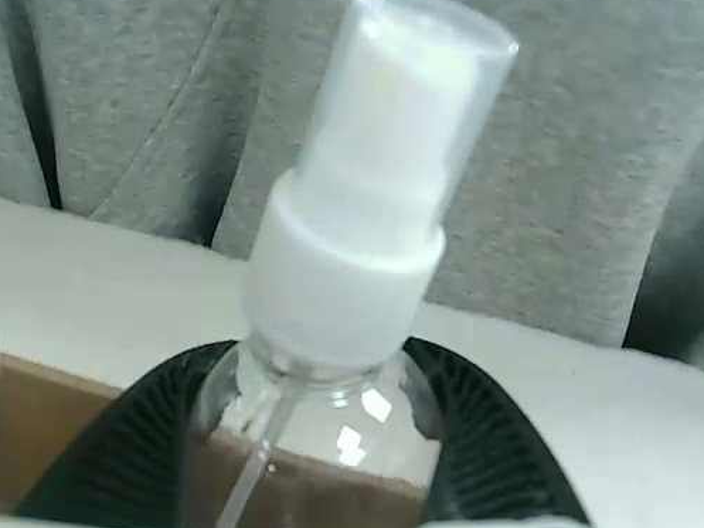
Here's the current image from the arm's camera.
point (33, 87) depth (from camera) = 31.6cm.
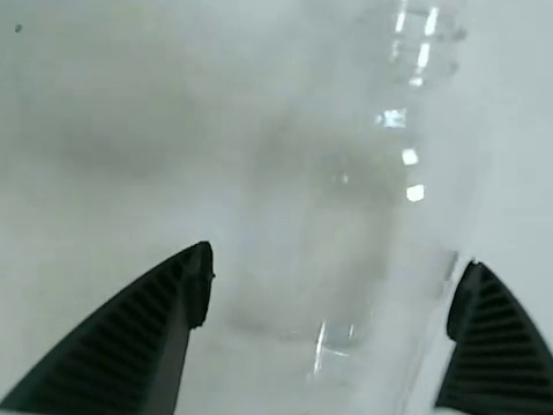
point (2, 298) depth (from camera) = 16.5cm.
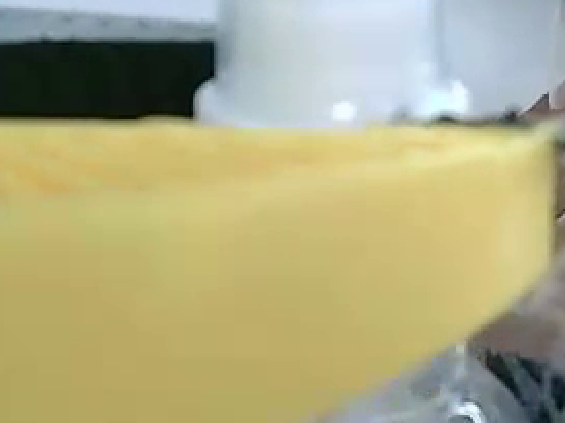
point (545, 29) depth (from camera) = 42.9cm.
